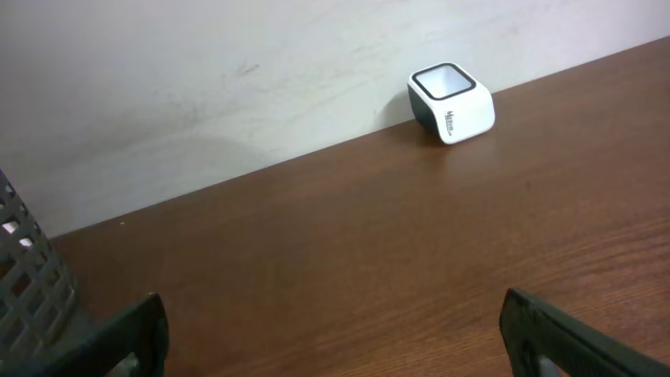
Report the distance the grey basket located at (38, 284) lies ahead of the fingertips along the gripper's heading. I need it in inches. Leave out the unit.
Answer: 7.2
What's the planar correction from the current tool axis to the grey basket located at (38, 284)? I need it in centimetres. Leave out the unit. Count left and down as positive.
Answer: (29.3, 15.7)
